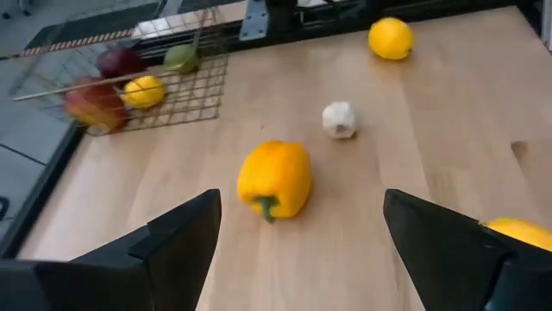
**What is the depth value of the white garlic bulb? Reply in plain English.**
The camera sees the white garlic bulb at a depth of 0.336 m.

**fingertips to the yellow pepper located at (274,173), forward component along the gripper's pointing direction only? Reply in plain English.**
Depth-wise, along the approach, the yellow pepper located at (274,173) lies in front of the fingers by 0.157 m.

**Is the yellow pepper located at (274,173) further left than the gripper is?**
Yes.

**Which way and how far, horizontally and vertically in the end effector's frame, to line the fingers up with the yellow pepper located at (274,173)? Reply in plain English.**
The sideways and vertical offset from the gripper's axis to the yellow pepper located at (274,173) is 0.014 m left and 0.052 m down.

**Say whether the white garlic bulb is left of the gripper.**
No.

